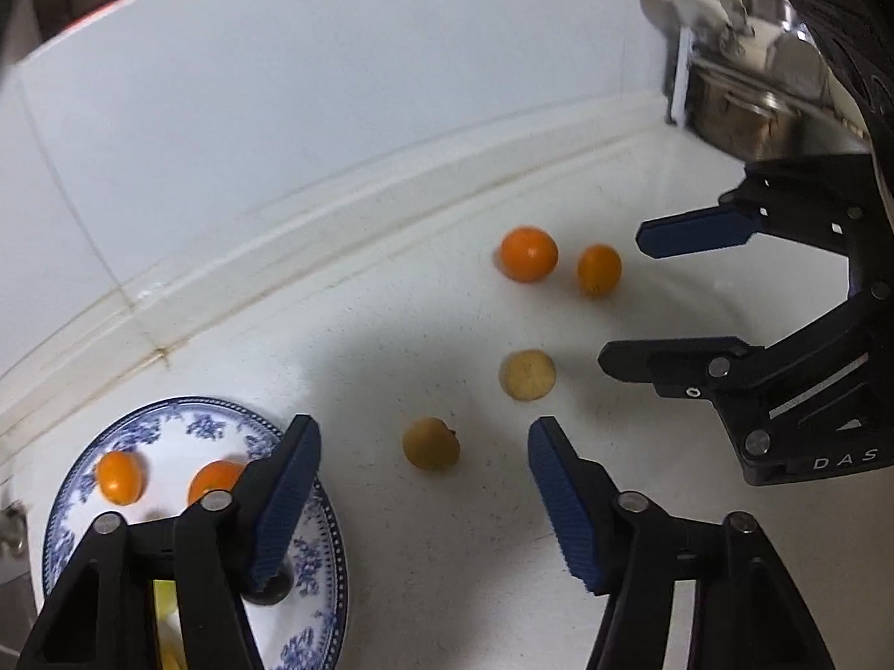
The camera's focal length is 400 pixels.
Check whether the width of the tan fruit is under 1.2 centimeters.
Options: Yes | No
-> No
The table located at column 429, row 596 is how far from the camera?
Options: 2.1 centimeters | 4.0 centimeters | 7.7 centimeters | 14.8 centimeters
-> 14.8 centimeters
